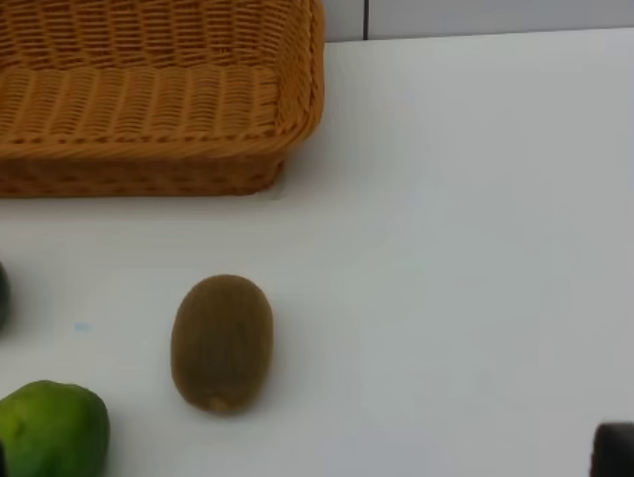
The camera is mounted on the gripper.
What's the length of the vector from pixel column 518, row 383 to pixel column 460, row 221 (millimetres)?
The distance is about 126 millimetres.
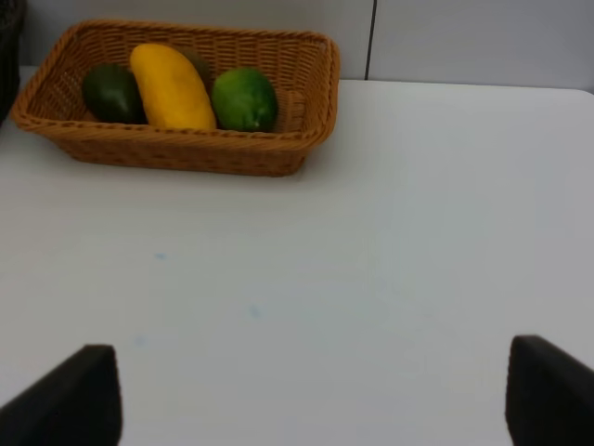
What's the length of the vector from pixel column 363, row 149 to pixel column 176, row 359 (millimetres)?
The distance is about 289 millimetres.
